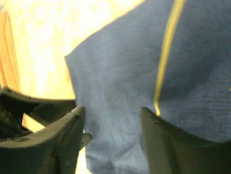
how much farther point column 35, row 46 is than the fabric at column 121, row 90 ... 0.234 m
point column 191, row 77 depth (from camera) ... 0.117 m
measured distance point column 176, row 113 to the fabric at column 121, row 90 ... 0.061 m
point column 139, row 157 distance to camera ... 0.169 m
sensor-to-point column 131, row 113 distance ... 0.181 m
